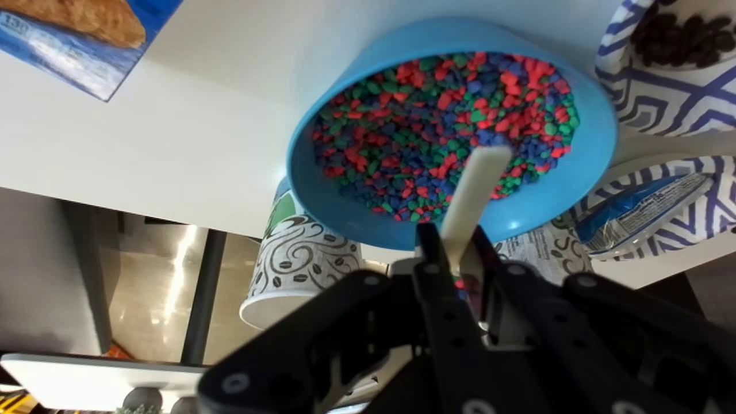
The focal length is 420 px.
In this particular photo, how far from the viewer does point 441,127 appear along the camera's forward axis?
0.258 metres

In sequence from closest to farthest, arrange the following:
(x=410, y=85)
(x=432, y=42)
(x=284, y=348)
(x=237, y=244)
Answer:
(x=284, y=348)
(x=432, y=42)
(x=410, y=85)
(x=237, y=244)

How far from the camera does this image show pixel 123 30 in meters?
0.182

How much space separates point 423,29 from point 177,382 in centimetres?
110.1

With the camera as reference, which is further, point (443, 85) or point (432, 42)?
point (443, 85)

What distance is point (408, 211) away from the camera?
0.302 metres

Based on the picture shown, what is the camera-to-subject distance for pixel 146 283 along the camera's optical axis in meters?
2.394

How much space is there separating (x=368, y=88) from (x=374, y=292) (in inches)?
5.22

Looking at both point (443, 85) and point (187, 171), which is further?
point (187, 171)

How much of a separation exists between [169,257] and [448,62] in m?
2.213

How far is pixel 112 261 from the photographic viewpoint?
1.910 metres

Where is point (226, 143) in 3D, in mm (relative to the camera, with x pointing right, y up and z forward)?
(-104, 47, 305)

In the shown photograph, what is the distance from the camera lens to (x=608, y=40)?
0.199m

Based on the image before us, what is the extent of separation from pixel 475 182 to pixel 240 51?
0.169m

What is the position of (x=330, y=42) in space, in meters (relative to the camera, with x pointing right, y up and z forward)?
(-0.023, 0.093, 0.235)

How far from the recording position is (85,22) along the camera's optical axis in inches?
7.00

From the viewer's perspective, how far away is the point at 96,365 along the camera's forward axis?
2.925ft
